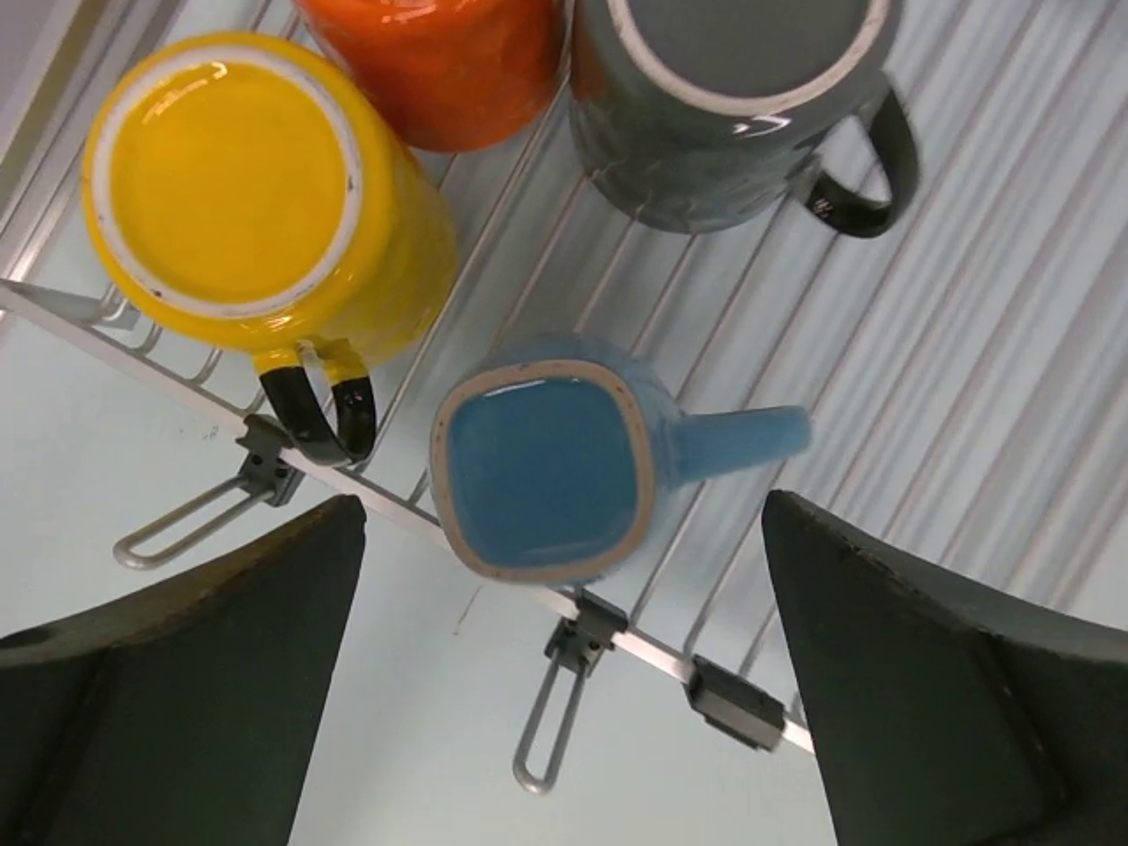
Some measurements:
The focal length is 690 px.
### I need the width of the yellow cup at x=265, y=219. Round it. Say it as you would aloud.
Three inches.

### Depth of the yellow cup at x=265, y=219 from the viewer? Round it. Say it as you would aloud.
Seven inches.

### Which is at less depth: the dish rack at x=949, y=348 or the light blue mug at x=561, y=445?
The light blue mug.

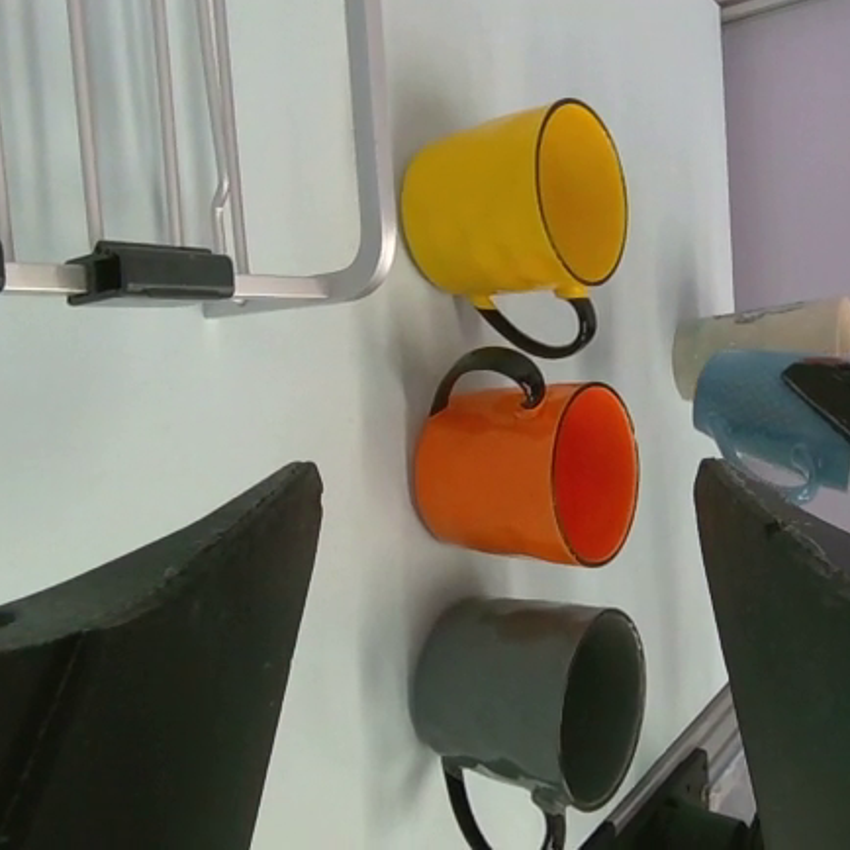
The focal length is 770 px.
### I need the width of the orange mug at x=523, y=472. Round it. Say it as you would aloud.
Three inches.

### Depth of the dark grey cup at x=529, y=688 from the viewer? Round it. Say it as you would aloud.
Thirteen inches.

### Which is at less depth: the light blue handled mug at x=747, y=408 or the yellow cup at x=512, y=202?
The yellow cup.

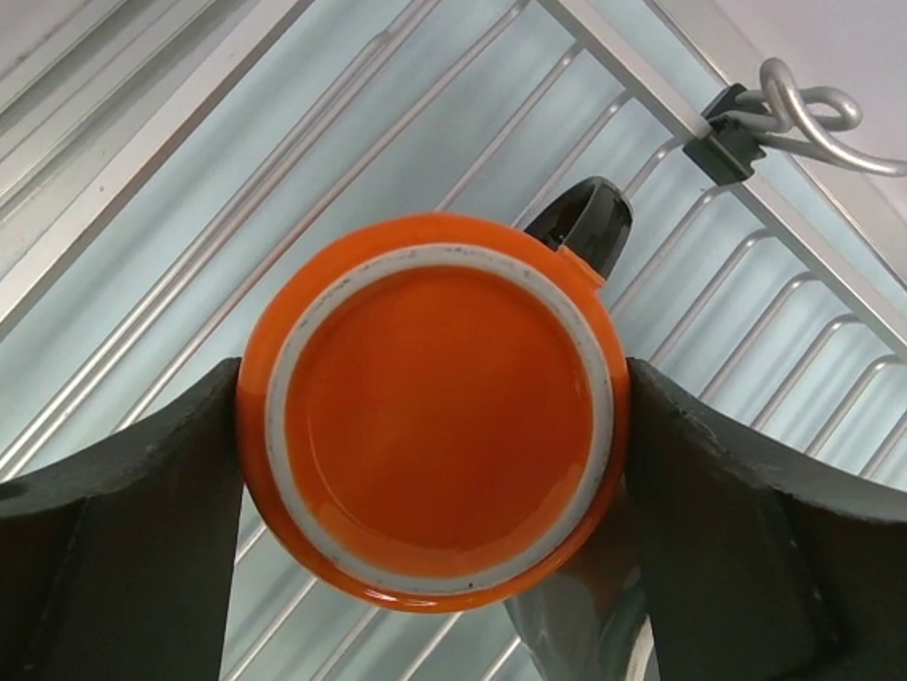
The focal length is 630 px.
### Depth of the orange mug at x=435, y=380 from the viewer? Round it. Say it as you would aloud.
Five inches.

